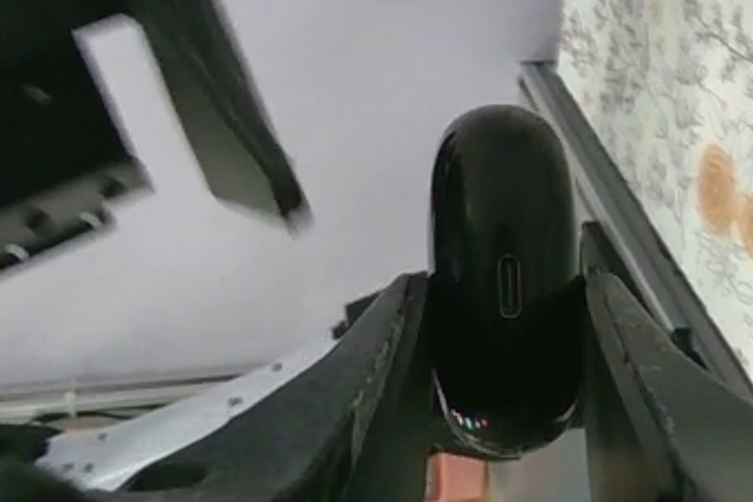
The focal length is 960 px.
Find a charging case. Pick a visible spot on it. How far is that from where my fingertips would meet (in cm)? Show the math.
Where the fingertips would meet: pixel (508, 293), depth ≈ 14.9 cm
Charging case: pixel (505, 243), depth ≈ 13.3 cm
Ahead = object depth − fingertip depth = 13.3 − 14.9 = -1.6 cm
Right of the fingertips ≈ 0.0 cm
Down from the fingertips ≈ -0.9 cm
Distance = √(ahead² + right² + down²) = √((-1.6)² + 0.0² + (-0.9)²) = 1.8 cm
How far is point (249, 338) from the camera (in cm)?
84.9
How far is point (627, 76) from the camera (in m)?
0.528
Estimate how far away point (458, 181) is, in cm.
13.7
